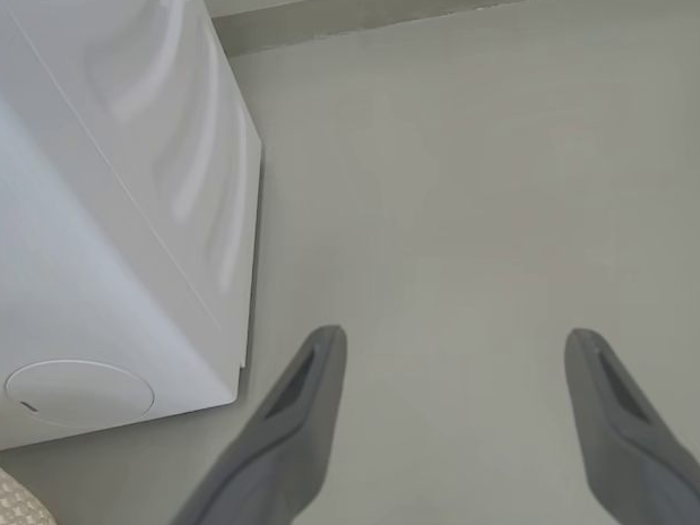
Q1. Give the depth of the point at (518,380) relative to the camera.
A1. 438 mm.

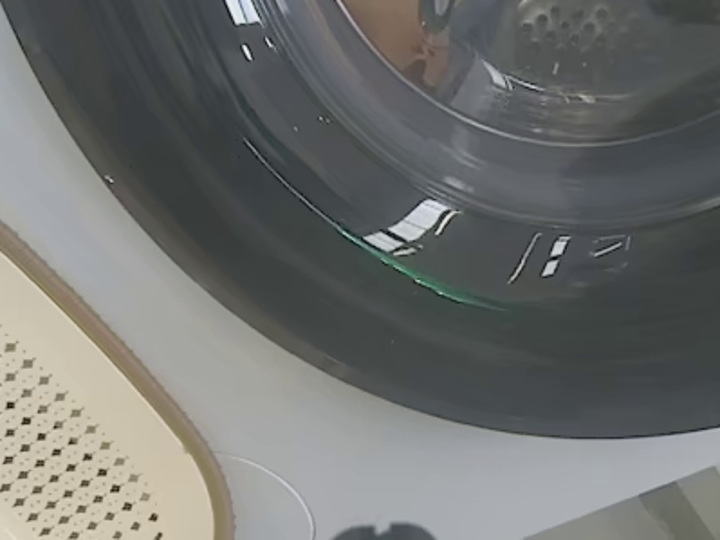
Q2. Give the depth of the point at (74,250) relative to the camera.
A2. 464 mm.

